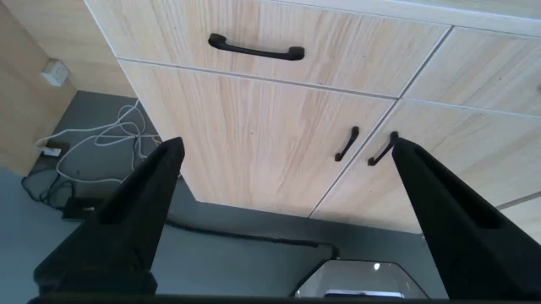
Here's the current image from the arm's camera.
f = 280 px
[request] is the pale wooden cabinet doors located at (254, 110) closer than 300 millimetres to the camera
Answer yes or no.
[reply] No
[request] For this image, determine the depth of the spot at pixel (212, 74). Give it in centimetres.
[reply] 44.0 centimetres
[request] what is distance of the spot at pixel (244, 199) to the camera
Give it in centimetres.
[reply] 96.2 centimetres
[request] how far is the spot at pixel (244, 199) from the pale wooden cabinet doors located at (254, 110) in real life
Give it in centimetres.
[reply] 51.3 centimetres
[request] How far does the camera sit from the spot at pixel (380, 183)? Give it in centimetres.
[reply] 72.0 centimetres
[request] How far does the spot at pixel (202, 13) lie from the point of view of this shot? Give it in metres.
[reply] 0.347 metres
